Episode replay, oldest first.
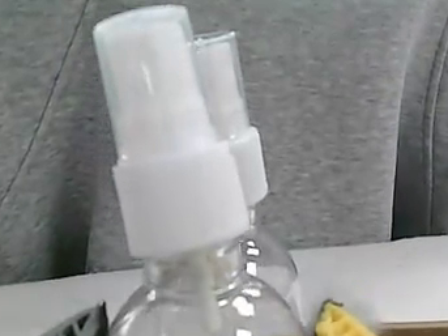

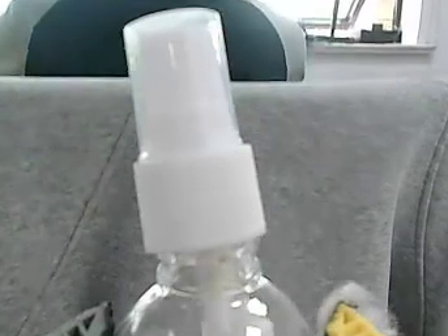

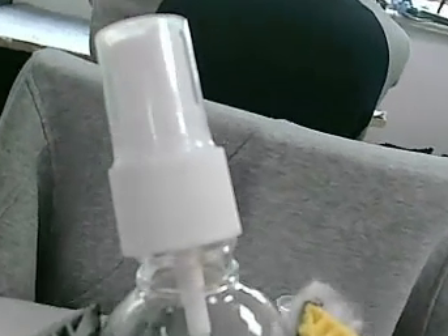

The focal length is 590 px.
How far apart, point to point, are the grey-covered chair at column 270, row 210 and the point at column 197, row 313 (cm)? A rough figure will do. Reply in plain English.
Just about 37 centimeters.
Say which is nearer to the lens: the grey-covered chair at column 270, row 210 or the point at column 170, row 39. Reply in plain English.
The point at column 170, row 39, I think.
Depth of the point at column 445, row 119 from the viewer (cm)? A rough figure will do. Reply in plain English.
Somewhere near 276 centimeters.
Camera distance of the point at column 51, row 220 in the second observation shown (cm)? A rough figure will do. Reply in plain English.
Looks like 38 centimeters.
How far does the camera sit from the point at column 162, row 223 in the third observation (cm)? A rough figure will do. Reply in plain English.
Its depth is about 13 centimeters.
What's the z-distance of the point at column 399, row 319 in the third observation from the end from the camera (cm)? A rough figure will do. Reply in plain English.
34 centimeters from the camera.
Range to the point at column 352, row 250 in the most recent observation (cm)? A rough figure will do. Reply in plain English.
Maybe 52 centimeters.
